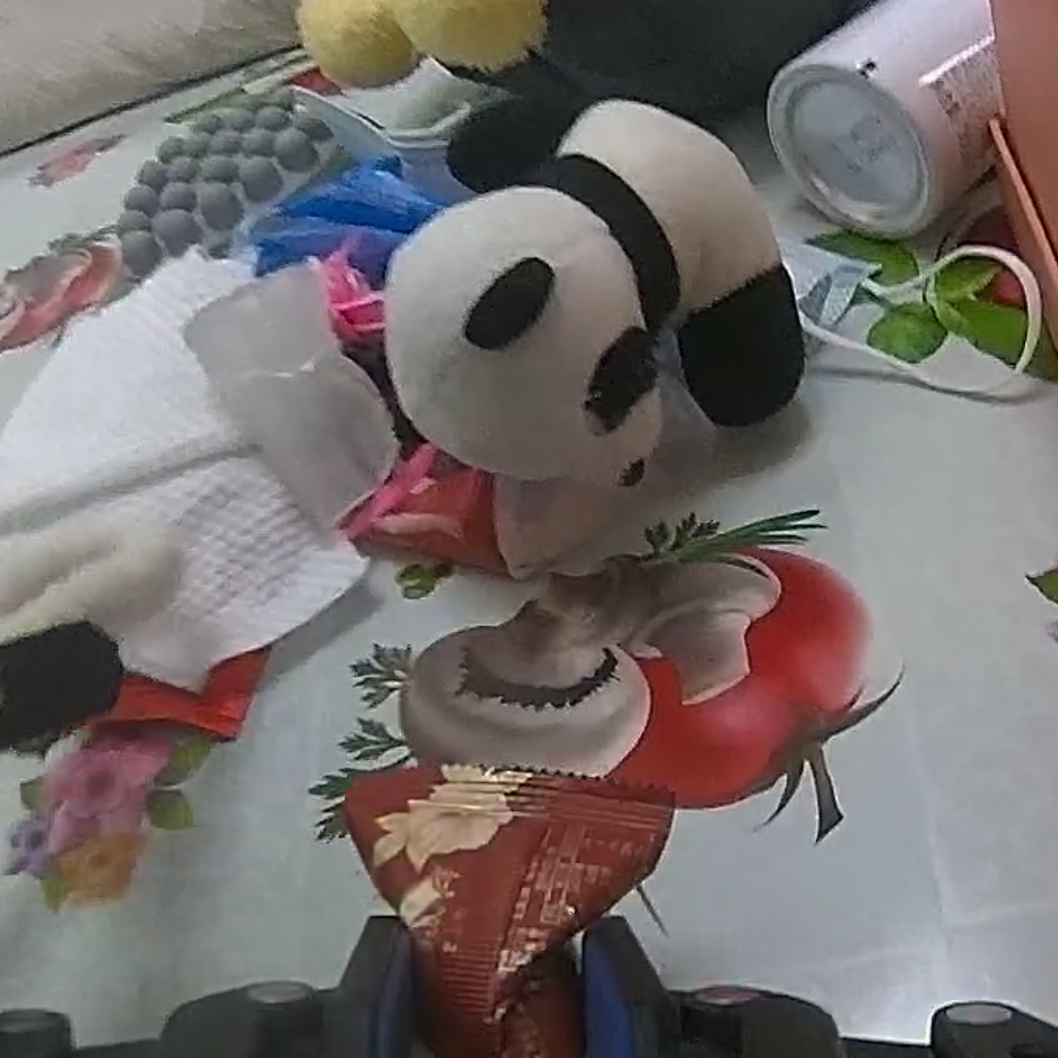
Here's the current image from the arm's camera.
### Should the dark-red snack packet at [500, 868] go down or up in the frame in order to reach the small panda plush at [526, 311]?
Up.

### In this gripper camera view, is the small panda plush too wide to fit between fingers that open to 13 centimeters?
No.

